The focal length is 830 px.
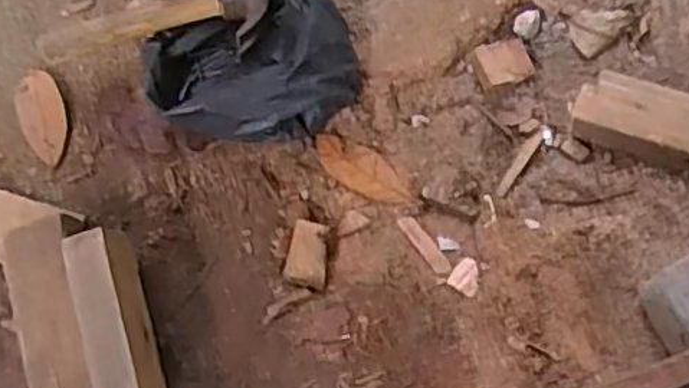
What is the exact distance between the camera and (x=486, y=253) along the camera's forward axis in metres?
0.746

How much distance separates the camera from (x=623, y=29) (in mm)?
799

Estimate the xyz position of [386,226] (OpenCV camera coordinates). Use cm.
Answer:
(3.9, 3.0, 76.8)

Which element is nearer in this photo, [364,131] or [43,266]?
[43,266]

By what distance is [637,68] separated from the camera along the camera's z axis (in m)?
0.794

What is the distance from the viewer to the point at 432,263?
2.465 ft

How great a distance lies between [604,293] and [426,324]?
0.159m

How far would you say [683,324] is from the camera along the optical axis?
2.128ft

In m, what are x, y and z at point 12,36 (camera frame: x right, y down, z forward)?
(-0.332, -0.157, 0.838)

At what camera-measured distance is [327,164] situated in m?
0.791

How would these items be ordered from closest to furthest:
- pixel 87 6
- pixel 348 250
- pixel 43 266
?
pixel 43 266
pixel 348 250
pixel 87 6

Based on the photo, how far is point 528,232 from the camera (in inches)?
29.48

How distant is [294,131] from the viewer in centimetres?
78.2

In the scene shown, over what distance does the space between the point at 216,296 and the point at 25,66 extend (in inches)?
12.17

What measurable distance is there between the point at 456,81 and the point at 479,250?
174 mm

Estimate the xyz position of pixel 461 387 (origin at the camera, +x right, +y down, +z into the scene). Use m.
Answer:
(0.101, 0.167, 0.706)

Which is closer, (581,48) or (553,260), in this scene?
(553,260)

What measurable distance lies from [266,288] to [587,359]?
286 millimetres

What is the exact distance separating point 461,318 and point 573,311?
97mm

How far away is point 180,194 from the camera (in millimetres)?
775

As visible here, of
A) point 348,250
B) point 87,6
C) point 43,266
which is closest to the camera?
point 43,266

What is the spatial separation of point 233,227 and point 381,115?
18.1 cm
